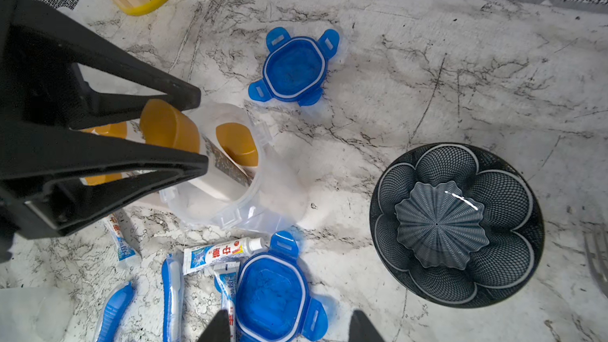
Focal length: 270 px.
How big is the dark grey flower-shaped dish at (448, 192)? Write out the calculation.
True size ≈ 11.6 cm
Edge pixels: (451, 306), (462, 144)
Size in pixels = √((462 − 451)² + (306 − 144)²) = 162 px
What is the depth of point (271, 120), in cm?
34.8
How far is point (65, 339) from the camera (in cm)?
35.3
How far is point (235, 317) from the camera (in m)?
0.277
